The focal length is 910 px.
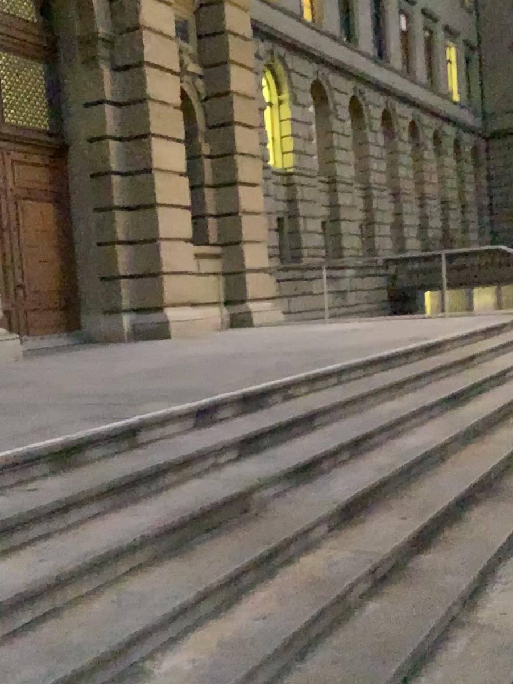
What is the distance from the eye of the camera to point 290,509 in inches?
160

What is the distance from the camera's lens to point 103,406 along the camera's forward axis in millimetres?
4657

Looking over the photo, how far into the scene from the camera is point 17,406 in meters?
4.67

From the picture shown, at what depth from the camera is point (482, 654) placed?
3.48 m

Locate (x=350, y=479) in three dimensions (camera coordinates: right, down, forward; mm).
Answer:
(455, 669, 4458)

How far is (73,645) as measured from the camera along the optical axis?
272cm

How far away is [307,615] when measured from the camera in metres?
3.36

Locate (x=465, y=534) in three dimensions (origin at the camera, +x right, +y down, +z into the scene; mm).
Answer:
(1037, 960, 4593)

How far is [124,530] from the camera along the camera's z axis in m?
3.46

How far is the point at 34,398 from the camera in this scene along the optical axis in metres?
4.86

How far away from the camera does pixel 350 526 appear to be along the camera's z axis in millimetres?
4233
